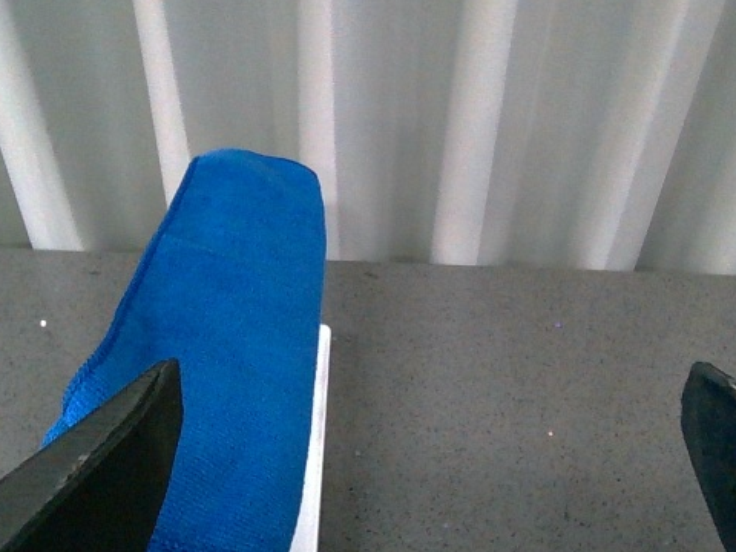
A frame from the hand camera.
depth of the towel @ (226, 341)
31.9 centimeters
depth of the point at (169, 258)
34.3 centimeters
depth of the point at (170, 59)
52.8 centimeters
